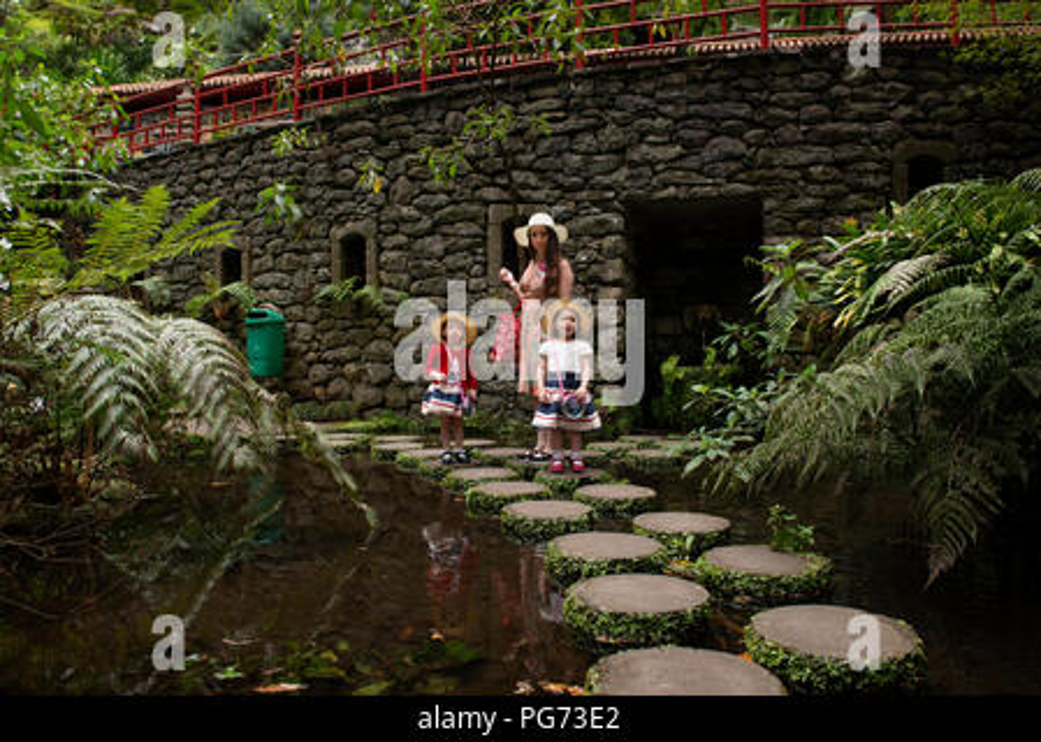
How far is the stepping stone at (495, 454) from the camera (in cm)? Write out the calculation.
Endpoints: (470, 452), (526, 452)
Real size ~ 41.1 cm
Size in the image = 526 - 470 = 56 px
Focal length ~ 620 px
Distance from the camera = focal length * real size / size in the image = 620 * 41.1 / 56 = 455.0 cm
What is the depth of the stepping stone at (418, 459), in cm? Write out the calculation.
Endpoints: (394, 460), (440, 458)
Real size ~ 33.8 cm
Size in the image = sqrt((440 - 394)**2 + (460 - 458)**2) = 46 px
Distance from the camera = focal length * real size / size in the image = 620 * 33.8 / 46 = 455.6 cm
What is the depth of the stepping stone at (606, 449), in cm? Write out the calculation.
Endpoints: (585, 447), (634, 447)
Real size ~ 40.3 cm
Size in the image = 634 - 585 = 49 px
Distance from the camera = focal length * real size / size in the image = 620 * 40.3 / 49 = 509.9 cm
